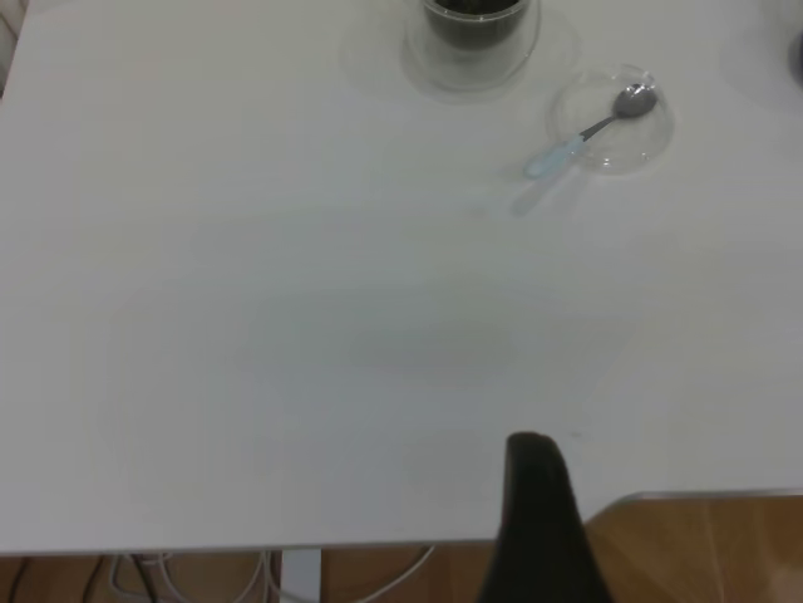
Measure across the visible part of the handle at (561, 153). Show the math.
True size ≈ 5.0 cm
Opposite edges: (528, 175), (583, 140)
Apparent size = √((583 - 528)² + (175 - 140)²) = 65 px
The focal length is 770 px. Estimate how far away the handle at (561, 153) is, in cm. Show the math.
Distance = focal length × true size / apparent size = 770 × 5.0 / 65 = 59.2 cm
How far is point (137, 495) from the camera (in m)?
0.46
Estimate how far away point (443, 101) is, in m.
0.58
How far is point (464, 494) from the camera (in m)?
0.45
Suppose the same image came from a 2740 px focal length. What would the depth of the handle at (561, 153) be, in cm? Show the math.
Distance = focal length × true size / apparent size = 2740 × 5.0 / 65 = 210.8 cm
